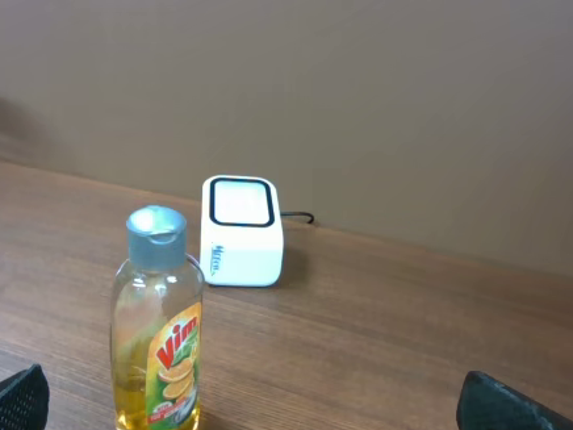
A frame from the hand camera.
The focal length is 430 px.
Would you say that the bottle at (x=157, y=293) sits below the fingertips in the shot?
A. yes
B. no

B

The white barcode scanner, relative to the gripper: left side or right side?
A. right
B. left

B

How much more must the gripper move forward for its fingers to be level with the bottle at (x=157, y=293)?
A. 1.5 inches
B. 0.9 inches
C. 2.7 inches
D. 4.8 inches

D

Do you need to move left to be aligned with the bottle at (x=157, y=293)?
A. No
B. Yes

B

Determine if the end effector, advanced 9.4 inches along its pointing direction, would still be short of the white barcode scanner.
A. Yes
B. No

A

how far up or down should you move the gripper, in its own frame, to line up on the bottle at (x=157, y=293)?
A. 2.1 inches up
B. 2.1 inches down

B

